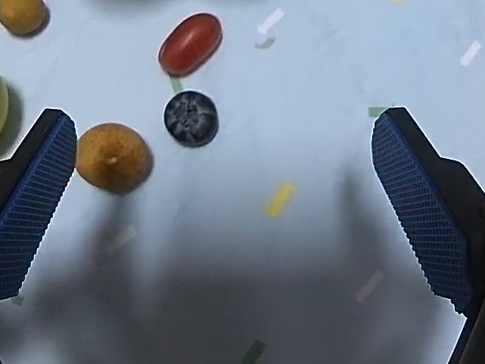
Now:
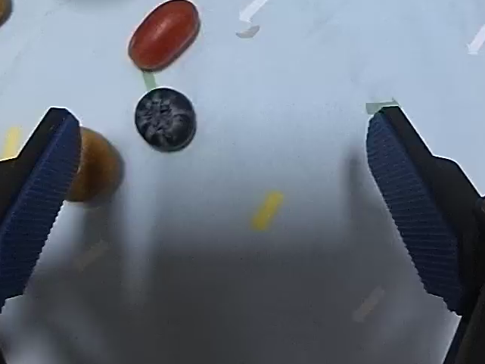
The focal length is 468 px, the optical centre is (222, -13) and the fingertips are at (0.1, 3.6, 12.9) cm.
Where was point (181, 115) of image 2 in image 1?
[206, 115]
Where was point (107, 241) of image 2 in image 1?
[136, 227]
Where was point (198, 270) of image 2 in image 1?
[217, 253]
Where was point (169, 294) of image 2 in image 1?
[190, 274]
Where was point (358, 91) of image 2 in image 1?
[361, 98]
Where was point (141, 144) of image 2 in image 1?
[170, 139]
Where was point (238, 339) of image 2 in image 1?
[252, 316]
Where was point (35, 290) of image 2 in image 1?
[50, 280]
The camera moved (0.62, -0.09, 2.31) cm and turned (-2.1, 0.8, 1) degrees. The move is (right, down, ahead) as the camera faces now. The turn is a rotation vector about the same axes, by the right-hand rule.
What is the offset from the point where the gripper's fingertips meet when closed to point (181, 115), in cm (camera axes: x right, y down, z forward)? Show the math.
In image 1: (206, 115)
Lens distortion: small
Corrected for the turn = (206, 115) rotated by (2.1, -0.8, -1) degrees = (202, 97)
Parallax in x = 202 − 181 = 21 px
Pixels from centre = 202 − 222 = -20 px
Depth = (focal length × move right − pixels from centre × move ahead) ÷ parallax = (468 × 0.62 − (-20) × 2.31) ÷ 21 = (290.16 − (-46.2)) ÷ 21 = 336.36 ÷ 21 = 16.0 cm
Right of the camera = (x − centre x) × depth ÷ focal length = (181 − 222) × 16.0 ÷ 468 = -1.4 cm
Down from the camera = (y − centre y) × depth ÷ focal length = (115 − (-13)) × 16.0 ÷ 468 = 4.4 cm
Offset = (right, down, depth) − fingertips = (-1.4, 4.4, 16.0) − (0.1, 3.6, 12.9) = (-1.5, 0.8, 3.1) cm
Would closing now pinch that exact spot? no
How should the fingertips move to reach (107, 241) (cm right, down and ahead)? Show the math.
In image 1: (136, 227)
Lens distortion: too large to triangulate
Estimated depth ≈ 14.1 cm
Right of the camera ≈ -4.0 cm
Down from the camera ≈ 8.8 cm
Offset = (right, down, depth) − fingertips = (-4.0, 8.8, 14.1) − (0.1, 3.6, 12.9) = (-4.1, 5.2, 1.2) cm
Would closing now pinch that exact spot? no
